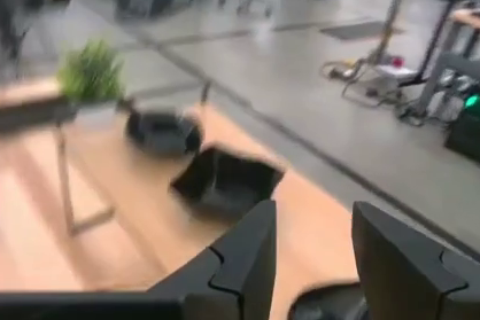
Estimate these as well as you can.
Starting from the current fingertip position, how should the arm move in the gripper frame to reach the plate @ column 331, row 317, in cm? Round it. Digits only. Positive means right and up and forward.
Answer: (+3, -15, +12)
